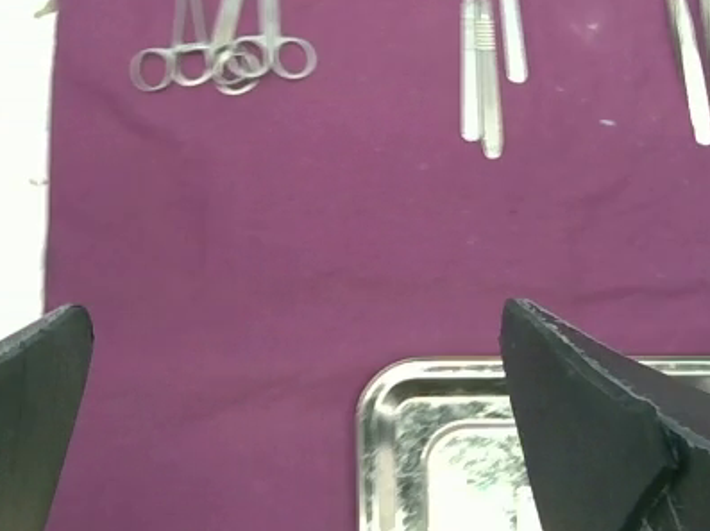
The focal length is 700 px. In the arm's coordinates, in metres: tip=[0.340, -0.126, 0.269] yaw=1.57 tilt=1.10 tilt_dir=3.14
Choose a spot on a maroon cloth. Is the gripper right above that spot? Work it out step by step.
Maroon cloth: pixel (274, 244)
Going straight down, the gripper lands at: (312, 355)
Error right in the picture ≈ -0.023 m
Error up in the picture ≈ 0.065 m
Picture right, in the arm's axes = (cos(yaw), sin(yaw)) = (cos(1.57), sin(1.57)) = (0.001, 1.000)
Picture up, in the arm's axes = (-sin(yaw), cos(yaw)) = (-1.000, 0.001)
Move = error right × picture right + error up × picture up = -0.023 × (0.001, 1.000) + 0.065 × (-1.000, 0.001) = (-0.065, -0.023) m
Target = tip + move = (0.340, -0.126) + (-0.065, -0.023) = (0.275, -0.149) m
Distance to move = √((-0.065)² + (-0.023)²) = 0.069 m
Lined up (within 0.02 m)? 0.069 ≥ 0.02, so no
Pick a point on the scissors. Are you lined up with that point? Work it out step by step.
Scissors: pixel (186, 4)
Going straight down, the gripper lands at: (312, 355)
Error right in the picture ≈ -0.082 m
Error up in the picture ≈ 0.221 m
Picture right, in the arm's axes = (cos(yaw), sin(yaw)) = (cos(1.57), sin(1.57)) = (0.001, 1.000)
Picture up, in the arm's axes = (-sin(yaw), cos(yaw)) = (-1.000, 0.001)
Move = error right × picture right + error up × picture up = -0.082 × (0.001, 1.000) + 0.221 × (-1.000, 0.001) = (-0.221, -0.082) m
Target = tip + move = (0.340, -0.126) + (-0.221, -0.082) = (0.119, -0.208) m
Distance to move = √((-0.221)² + (-0.082)²) = 0.236 m
Lined up (within 0.02 m)? 0.236 ≥ 0.02, so no
